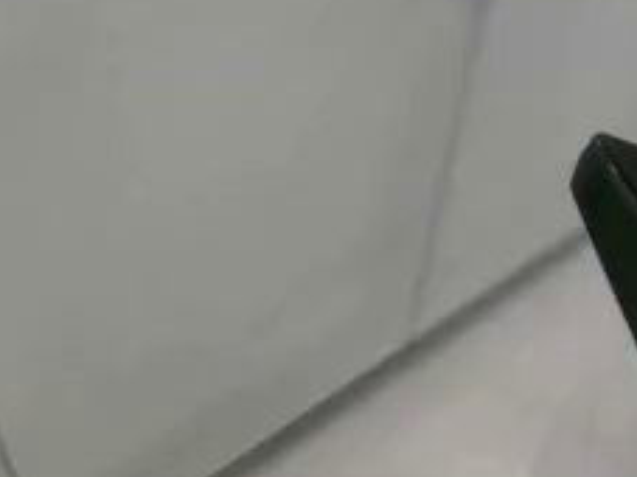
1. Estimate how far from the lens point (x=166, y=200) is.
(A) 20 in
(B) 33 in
(A)
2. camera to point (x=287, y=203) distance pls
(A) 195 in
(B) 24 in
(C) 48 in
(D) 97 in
(B)
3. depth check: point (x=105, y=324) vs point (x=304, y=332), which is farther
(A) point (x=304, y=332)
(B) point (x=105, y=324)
(A)
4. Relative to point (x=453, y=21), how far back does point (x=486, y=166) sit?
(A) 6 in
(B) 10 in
(A)
